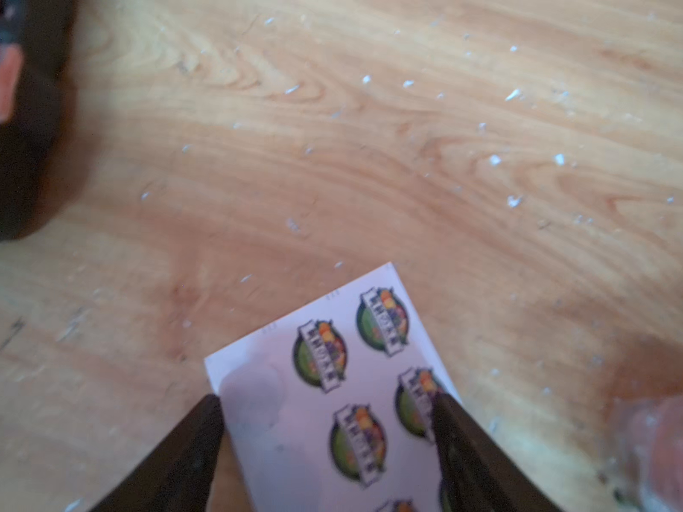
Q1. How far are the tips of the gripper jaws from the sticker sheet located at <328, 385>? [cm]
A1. 0.7 cm.

